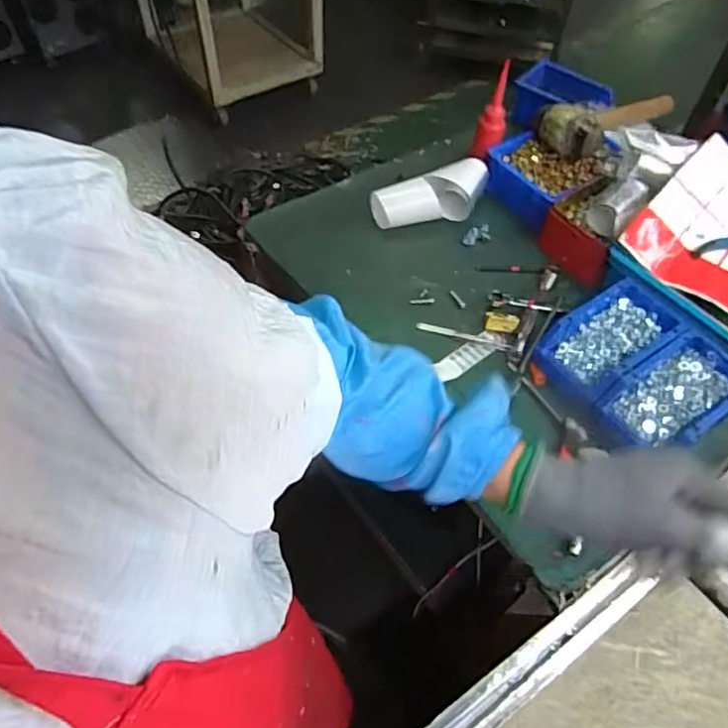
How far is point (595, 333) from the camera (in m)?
0.71
